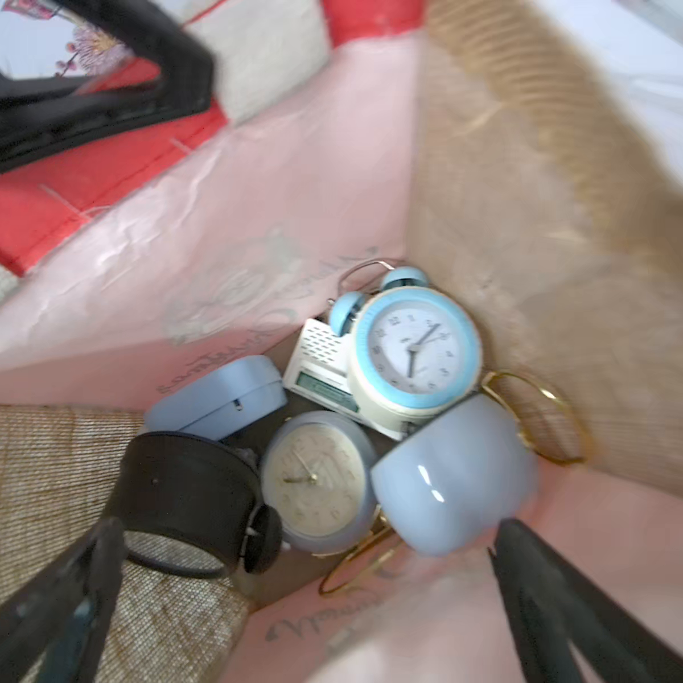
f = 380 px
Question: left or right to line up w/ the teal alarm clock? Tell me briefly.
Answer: Going by the photo, right.

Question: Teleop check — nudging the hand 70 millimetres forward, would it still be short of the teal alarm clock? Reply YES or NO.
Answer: YES

